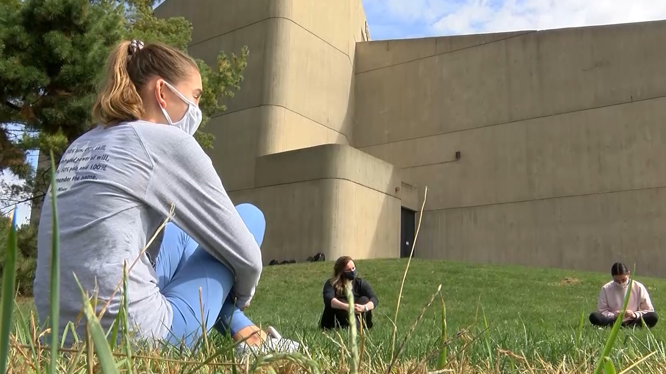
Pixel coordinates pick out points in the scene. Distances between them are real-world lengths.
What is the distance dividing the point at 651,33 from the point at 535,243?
7.45 meters

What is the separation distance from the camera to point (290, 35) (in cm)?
2215

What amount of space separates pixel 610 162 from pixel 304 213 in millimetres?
9727

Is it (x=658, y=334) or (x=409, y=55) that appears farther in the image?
(x=409, y=55)

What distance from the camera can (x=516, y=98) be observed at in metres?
22.3

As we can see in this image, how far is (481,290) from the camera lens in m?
13.1

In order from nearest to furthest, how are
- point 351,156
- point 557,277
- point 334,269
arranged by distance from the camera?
point 334,269
point 557,277
point 351,156

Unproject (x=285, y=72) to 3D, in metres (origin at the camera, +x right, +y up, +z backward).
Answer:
(-1.61, 3.88, -22.09)

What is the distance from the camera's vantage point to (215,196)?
2.00 meters

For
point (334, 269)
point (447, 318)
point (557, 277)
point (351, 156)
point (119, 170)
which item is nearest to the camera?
point (119, 170)

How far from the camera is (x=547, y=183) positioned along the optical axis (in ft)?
70.2

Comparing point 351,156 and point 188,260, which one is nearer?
point 188,260

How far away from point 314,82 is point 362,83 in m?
2.61

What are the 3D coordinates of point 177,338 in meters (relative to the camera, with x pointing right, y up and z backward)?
(-0.46, -0.45, -1.91)

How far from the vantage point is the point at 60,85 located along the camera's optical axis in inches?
426

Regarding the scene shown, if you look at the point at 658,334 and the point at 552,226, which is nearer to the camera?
the point at 658,334

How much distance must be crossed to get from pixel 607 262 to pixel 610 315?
1401cm

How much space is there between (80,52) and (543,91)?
15.9 meters

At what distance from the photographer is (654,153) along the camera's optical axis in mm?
20326

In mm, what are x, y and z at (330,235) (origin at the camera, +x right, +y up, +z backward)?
(-89, -1502, -19963)

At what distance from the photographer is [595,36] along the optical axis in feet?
69.5

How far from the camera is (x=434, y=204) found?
23.2 metres

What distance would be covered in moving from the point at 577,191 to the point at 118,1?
14.9m
